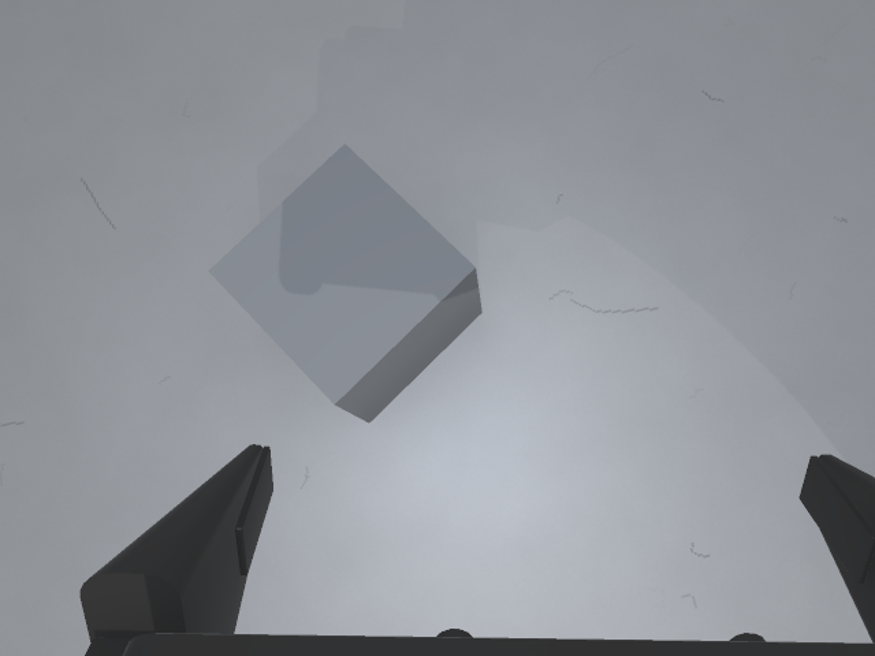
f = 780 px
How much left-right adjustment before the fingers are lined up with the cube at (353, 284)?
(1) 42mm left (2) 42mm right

(1) 42mm left

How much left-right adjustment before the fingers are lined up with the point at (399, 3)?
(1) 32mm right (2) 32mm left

(2) 32mm left

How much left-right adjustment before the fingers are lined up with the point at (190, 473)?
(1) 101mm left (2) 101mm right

(1) 101mm left

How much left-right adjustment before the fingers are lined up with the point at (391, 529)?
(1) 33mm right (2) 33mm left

(2) 33mm left

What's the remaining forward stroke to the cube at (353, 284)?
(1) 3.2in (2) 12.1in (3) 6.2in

(1) 3.2in

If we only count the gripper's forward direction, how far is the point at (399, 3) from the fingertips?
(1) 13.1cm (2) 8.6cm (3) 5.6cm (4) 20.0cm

(4) 20.0cm

